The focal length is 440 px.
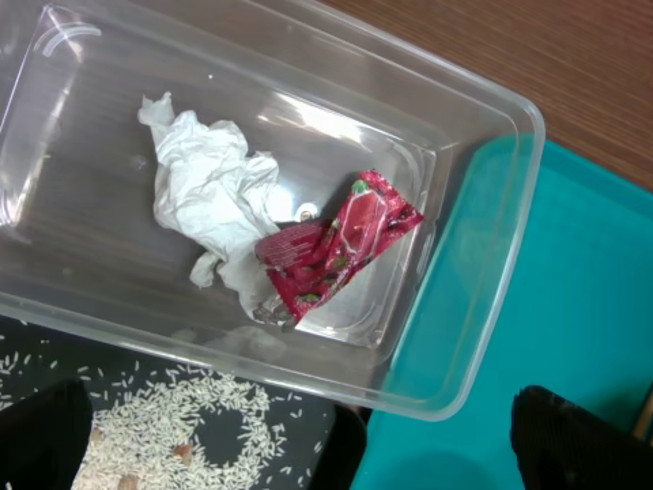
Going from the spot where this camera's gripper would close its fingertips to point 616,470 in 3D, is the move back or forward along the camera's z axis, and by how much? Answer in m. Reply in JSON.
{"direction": "back", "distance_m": 0.028}

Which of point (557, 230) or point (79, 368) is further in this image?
point (557, 230)

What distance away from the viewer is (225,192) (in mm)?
259

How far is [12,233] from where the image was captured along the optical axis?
0.274m

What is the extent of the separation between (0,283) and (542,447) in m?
0.291

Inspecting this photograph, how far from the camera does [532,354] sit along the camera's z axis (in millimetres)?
378

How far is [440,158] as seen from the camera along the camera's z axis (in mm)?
343

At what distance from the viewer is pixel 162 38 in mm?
288

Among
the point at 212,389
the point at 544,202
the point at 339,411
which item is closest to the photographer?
the point at 212,389

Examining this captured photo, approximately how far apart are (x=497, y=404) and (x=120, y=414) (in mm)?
293

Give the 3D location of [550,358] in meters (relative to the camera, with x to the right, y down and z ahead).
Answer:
(0.189, 0.096, 0.382)

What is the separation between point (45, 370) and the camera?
0.926ft

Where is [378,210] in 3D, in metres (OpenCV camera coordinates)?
(0.037, -0.025, 0.316)

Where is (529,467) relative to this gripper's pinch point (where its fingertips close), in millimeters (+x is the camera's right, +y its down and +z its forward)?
(47, 11, -5)

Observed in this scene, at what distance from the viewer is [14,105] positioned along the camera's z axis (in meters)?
0.268

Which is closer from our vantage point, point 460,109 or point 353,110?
point 460,109

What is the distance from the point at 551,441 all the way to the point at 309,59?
0.840 ft

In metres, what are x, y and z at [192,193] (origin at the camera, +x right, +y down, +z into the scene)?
(-0.079, -0.030, 0.256)

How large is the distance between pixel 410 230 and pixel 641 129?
0.818ft

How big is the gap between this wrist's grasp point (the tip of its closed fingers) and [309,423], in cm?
25.6

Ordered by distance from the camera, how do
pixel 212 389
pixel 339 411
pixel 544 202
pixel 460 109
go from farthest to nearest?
pixel 544 202
pixel 339 411
pixel 212 389
pixel 460 109

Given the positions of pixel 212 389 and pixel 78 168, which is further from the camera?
pixel 212 389

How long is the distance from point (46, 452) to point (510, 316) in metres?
0.358

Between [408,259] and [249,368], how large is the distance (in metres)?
0.167

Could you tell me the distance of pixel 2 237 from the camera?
27.2 cm

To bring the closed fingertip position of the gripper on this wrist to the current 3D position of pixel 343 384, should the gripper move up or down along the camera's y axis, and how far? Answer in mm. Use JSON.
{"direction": "down", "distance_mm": 40}

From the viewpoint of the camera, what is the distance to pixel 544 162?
1.214 feet
